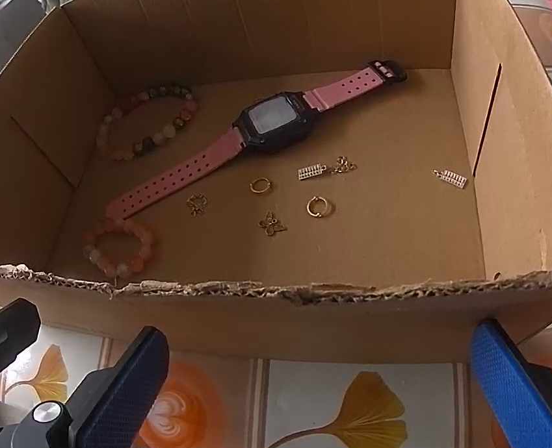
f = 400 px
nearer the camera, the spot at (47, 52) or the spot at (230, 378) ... The spot at (230, 378)
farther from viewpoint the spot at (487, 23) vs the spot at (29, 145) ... The spot at (29, 145)
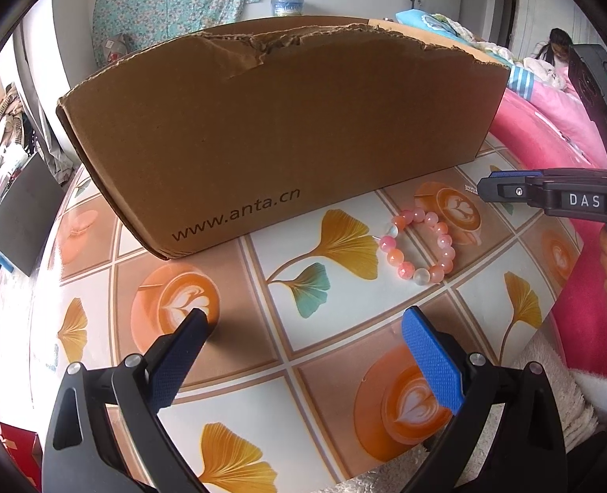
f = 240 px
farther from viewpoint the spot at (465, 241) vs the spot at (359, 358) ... The spot at (465, 241)
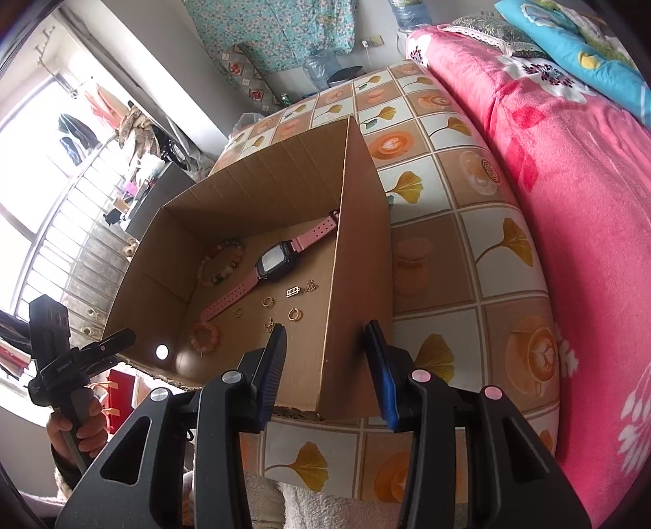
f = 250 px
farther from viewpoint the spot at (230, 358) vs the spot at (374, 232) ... The spot at (230, 358)
